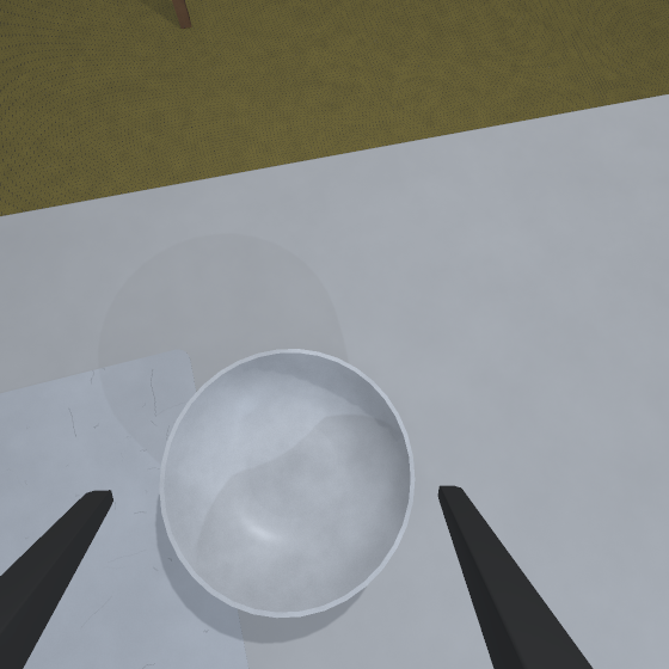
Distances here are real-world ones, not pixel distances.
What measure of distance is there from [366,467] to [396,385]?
0.072m

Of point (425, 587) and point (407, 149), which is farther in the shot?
point (407, 149)

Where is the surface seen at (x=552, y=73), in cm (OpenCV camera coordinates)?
(83.5, -100.0, 155.5)

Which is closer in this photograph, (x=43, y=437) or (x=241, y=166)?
(x=43, y=437)

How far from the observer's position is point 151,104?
1453 millimetres

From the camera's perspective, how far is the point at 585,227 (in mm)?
387

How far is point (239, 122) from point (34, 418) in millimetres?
1395

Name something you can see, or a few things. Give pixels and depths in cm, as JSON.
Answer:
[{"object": "bowl", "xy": [287, 483], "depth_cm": 31.3}]

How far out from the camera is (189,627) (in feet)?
0.950

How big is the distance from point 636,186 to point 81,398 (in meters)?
0.544

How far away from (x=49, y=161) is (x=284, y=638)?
64.60 inches

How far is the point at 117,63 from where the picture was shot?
1.495m

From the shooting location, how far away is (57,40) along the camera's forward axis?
151.4 centimetres

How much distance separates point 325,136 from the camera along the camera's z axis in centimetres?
144.3

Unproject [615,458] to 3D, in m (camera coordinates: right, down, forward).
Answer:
(0.230, 0.101, 0.332)

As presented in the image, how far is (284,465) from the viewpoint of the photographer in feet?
1.039

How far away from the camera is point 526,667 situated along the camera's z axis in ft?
0.214
